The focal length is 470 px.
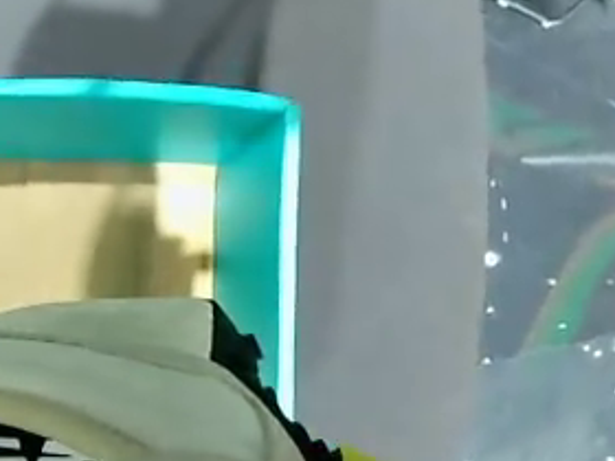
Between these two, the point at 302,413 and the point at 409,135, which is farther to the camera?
the point at 409,135

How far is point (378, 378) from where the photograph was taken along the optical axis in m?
0.42

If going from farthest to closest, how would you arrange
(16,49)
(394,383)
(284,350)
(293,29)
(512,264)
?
(512,264) > (394,383) > (293,29) > (16,49) > (284,350)

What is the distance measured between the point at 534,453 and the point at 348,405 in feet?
6.02

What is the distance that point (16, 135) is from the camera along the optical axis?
229 mm

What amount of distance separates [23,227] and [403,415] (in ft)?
1.24

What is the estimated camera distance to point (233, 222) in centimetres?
29.9

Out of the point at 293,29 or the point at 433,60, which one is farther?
the point at 433,60

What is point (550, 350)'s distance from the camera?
1.72m

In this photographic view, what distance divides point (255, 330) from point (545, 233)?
1.71 m

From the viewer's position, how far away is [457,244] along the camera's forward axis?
0.46 meters

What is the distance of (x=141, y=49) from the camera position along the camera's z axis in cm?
32.3

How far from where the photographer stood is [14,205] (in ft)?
0.92

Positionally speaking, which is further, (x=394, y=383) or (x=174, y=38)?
(x=394, y=383)

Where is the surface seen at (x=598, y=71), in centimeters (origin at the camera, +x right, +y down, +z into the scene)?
(139.0, -81.4, 184.7)

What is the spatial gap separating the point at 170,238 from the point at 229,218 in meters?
0.06

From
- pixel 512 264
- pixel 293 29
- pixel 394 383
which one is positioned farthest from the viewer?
pixel 512 264

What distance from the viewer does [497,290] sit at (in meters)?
1.55

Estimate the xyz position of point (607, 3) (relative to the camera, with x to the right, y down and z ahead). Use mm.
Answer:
(1604, -1301, 1936)

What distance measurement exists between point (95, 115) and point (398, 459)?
415 mm

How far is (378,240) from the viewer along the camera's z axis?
16.24 inches

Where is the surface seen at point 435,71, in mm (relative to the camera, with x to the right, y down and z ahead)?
(127, -163, 440)

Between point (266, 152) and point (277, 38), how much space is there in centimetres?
17.3
